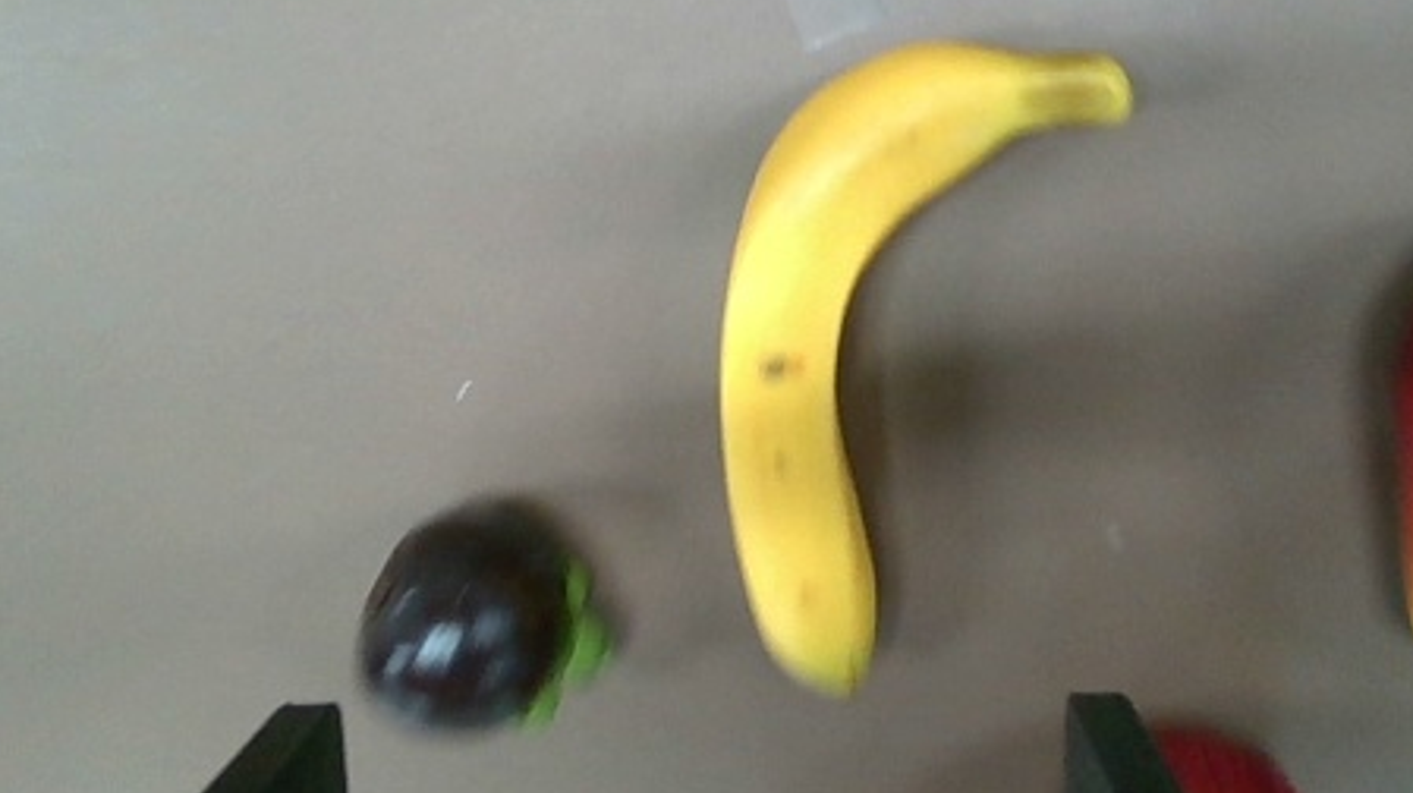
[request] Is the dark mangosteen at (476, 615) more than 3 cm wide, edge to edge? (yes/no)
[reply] Yes.
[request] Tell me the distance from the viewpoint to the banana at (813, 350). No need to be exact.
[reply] 31 cm.
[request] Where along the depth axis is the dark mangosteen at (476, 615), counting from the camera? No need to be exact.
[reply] 33 cm.
